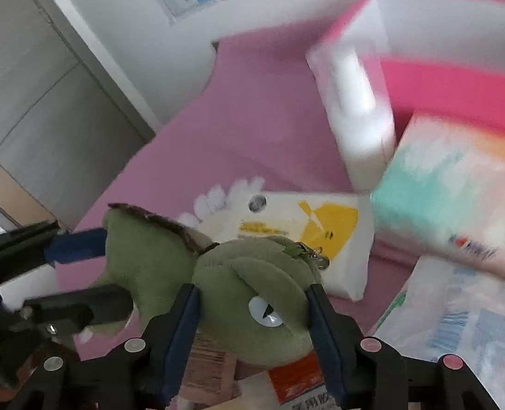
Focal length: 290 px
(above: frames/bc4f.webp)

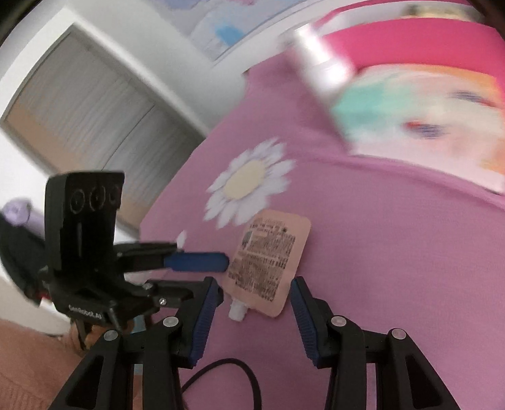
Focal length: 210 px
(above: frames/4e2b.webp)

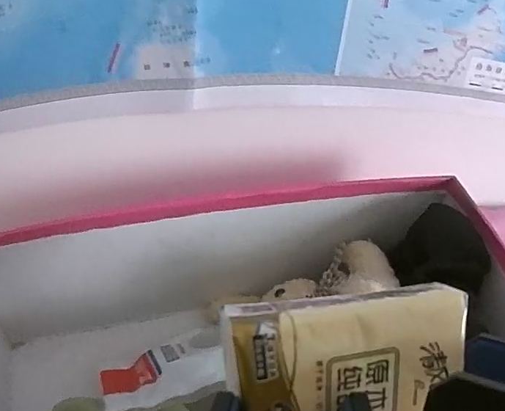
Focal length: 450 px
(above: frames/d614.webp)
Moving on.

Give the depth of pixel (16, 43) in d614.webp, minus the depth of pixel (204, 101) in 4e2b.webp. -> -86.8 cm.
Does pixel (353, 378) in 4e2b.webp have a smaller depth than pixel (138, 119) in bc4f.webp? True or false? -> True.
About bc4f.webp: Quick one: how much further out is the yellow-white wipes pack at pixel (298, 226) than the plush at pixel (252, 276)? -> 11.4 cm.
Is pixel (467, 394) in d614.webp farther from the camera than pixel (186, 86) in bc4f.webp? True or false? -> False.
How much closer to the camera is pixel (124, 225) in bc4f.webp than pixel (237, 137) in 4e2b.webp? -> 20.8 cm.
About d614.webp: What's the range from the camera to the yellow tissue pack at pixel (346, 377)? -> 11.2 cm.
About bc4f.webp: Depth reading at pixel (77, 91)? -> 108.6 cm.
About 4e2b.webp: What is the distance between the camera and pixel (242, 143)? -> 32.7 cm.
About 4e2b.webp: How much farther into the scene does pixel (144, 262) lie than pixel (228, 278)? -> 2.3 cm.
